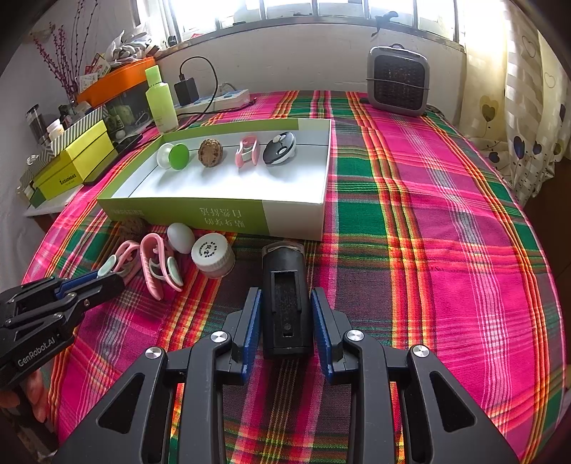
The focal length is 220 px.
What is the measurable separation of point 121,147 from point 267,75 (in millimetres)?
433

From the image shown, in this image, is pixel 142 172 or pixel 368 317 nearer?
pixel 368 317

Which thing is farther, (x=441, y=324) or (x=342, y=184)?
(x=342, y=184)

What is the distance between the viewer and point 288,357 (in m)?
0.096

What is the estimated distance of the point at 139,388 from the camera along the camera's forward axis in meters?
0.050

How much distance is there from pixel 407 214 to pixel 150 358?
0.194 metres

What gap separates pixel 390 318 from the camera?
0.373 feet

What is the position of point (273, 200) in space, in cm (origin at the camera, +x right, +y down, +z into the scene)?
(-0.6, -2.4, 13.3)

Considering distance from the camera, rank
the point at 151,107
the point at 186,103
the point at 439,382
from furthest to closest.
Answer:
the point at 186,103 > the point at 151,107 > the point at 439,382

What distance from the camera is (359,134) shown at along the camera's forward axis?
0.856 feet

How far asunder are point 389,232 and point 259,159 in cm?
16.0

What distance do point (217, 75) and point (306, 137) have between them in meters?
0.516

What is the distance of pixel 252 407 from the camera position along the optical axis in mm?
91

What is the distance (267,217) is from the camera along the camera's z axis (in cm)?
14.5

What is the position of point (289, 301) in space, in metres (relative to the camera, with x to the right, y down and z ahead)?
(0.003, 0.031, 0.108)

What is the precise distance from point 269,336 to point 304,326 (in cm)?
1.8

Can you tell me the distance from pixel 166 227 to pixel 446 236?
0.246 metres

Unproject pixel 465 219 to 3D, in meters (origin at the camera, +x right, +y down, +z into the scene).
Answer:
(0.168, -0.019, 0.151)

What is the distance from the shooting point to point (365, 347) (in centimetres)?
7.0

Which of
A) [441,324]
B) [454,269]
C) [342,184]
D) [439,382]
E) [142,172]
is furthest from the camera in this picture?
[142,172]

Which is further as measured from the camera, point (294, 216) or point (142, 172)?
point (142, 172)

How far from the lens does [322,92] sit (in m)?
0.430

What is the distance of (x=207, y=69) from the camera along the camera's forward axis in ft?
1.605
